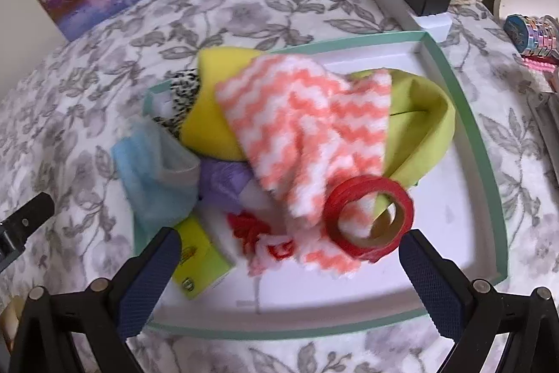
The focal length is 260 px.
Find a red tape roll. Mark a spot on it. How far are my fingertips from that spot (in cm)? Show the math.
Where the fingertips would meet: pixel (289, 224), depth ≈ 12.9 cm
Red tape roll: pixel (371, 249), depth ≈ 14.8 cm
Ahead = object depth - fingertip depth = 14.8 - 12.9 = 1.9 cm
Right of the fingertips ≈ 5.1 cm
Down from the fingertips ≈ 2.3 cm
Total distance = sqrt(ahead^2 + right^2 + down^2) = sqrt(1.9^2 + 5.1^2 + 2.3^2) = 5.9 cm
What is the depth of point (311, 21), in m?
0.275
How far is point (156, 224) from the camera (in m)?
0.175
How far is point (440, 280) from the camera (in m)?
0.069
